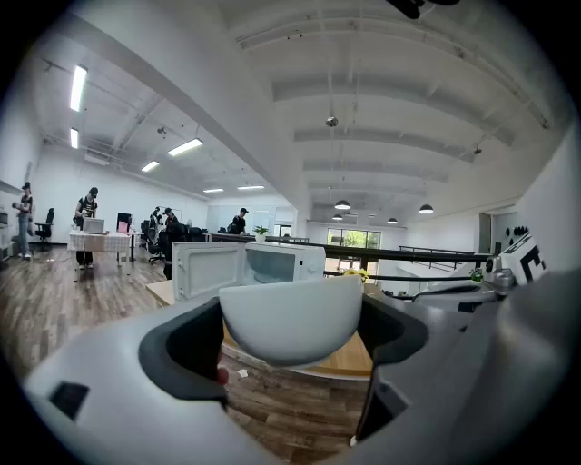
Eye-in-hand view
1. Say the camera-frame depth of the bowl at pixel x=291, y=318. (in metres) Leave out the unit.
0.07
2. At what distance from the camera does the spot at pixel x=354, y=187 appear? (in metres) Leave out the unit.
5.03
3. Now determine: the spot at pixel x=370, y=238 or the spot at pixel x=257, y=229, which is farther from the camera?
spot at pixel x=370, y=238
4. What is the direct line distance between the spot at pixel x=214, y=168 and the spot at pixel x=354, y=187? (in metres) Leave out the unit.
5.33
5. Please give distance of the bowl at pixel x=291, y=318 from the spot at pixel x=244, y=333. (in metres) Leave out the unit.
0.03
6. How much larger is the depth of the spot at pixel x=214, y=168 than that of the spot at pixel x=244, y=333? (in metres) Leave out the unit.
4.20
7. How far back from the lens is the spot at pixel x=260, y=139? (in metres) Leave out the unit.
1.93
